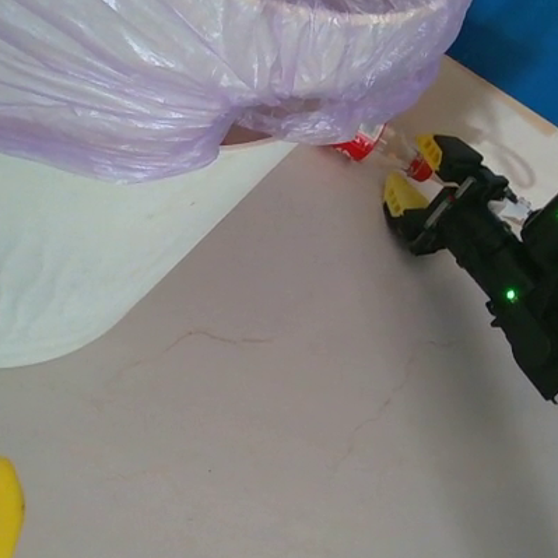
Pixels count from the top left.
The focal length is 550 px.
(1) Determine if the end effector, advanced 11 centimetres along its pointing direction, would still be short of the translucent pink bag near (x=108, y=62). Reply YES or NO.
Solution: NO
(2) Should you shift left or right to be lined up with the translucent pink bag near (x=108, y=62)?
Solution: left
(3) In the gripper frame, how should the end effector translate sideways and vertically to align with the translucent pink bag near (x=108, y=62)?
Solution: 4.0 centimetres to the left and 6.3 centimetres up
